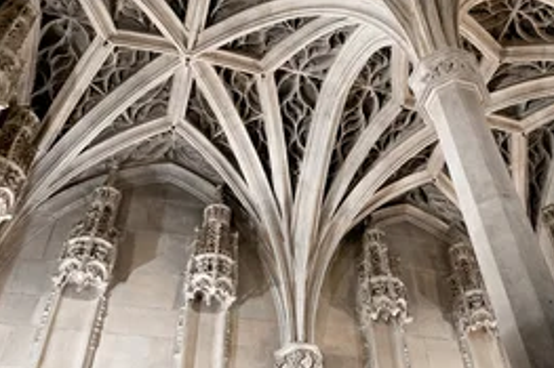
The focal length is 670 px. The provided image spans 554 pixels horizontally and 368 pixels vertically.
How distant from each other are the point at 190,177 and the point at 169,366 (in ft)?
11.9

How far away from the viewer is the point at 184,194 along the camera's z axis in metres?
11.3

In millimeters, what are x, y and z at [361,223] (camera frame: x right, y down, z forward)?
(1473, 678, 11472)

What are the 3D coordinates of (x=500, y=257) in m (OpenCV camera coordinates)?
(1.58, 0.52, 4.62)

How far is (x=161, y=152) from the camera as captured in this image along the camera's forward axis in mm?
11426

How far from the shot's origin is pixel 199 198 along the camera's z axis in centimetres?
1133

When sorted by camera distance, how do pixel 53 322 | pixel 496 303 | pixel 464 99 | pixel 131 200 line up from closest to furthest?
1. pixel 496 303
2. pixel 464 99
3. pixel 53 322
4. pixel 131 200

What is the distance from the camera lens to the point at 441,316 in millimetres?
10174

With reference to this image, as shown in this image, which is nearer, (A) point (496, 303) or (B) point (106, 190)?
(A) point (496, 303)

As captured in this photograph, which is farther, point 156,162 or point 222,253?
point 156,162

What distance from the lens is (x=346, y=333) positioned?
9740 mm

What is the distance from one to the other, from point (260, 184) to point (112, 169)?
7.66 ft

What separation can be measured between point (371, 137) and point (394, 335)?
3.07 meters

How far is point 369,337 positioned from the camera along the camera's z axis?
9.52m

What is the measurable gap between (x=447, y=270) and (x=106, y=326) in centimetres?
553

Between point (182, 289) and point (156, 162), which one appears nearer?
point (182, 289)

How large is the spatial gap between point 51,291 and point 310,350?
3444mm

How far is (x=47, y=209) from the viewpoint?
10.3 meters

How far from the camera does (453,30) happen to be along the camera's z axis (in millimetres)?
6575

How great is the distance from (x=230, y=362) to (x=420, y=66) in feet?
15.6

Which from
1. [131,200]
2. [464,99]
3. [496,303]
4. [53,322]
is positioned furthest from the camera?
[131,200]

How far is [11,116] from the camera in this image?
28.7 feet

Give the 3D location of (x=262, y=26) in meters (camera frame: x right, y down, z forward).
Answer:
(-0.19, -2.29, 9.57)
